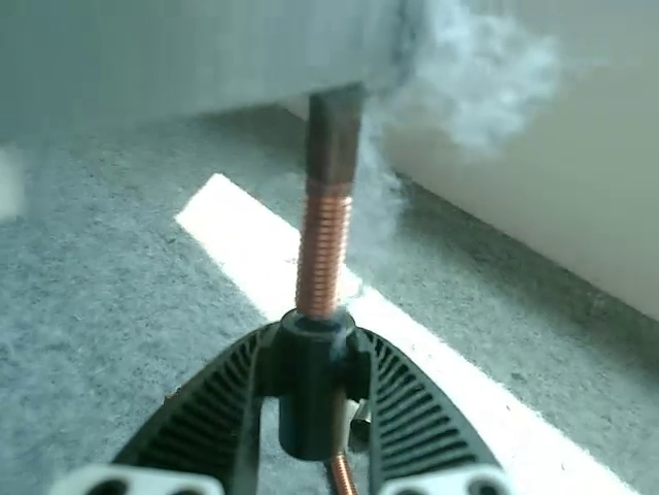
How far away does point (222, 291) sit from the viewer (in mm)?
330

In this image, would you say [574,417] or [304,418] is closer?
[304,418]

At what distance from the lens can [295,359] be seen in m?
0.112

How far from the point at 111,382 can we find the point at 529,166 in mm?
396

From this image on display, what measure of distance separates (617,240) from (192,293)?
366mm

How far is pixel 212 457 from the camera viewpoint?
0.264 ft

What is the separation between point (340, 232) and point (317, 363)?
0.108ft

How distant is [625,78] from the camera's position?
0.377 m

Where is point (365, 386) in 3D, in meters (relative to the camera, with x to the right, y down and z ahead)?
(0.006, 0.033, 0.113)

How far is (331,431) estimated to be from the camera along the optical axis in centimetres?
11.9

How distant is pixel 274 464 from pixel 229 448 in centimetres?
17.1

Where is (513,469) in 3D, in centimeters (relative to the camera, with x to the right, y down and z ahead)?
(9.7, 12.5, 26.4)

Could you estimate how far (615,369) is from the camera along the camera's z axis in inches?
13.83

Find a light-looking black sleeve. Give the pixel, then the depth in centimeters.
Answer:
(310, 396), 11.4 centimeters

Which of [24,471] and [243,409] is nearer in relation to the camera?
[243,409]

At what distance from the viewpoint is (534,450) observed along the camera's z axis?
27.7 centimetres

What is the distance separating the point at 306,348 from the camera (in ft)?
0.361

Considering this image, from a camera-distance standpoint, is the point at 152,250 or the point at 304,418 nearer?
the point at 304,418
